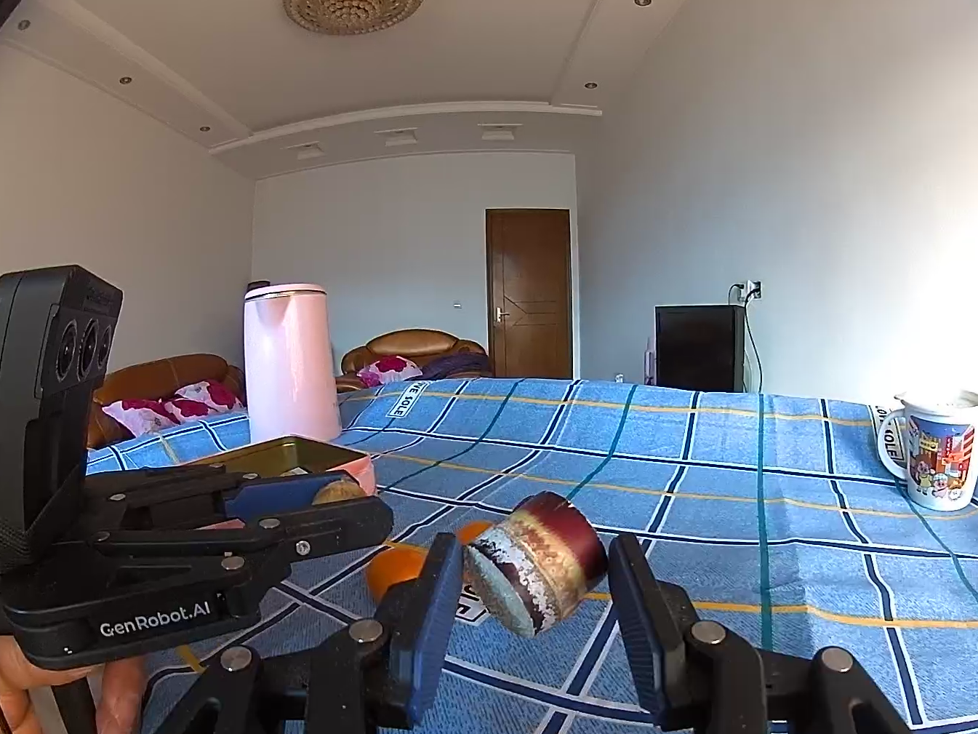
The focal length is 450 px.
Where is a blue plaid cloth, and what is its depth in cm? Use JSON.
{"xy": [767, 505], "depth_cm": 31.9}
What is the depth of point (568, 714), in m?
0.148
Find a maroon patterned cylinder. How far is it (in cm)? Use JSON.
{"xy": [533, 567], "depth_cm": 11.0}
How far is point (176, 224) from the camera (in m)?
2.526
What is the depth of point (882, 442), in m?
0.350
